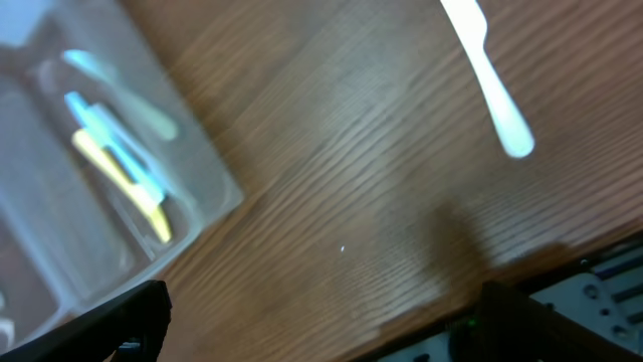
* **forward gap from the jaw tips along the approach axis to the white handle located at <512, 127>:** 19.0 centimeters.
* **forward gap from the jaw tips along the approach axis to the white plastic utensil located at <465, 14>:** 22.4 centimeters.
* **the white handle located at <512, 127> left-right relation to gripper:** Right.
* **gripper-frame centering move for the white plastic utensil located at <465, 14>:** Right: 11.8 centimeters / up: 8.4 centimeters.
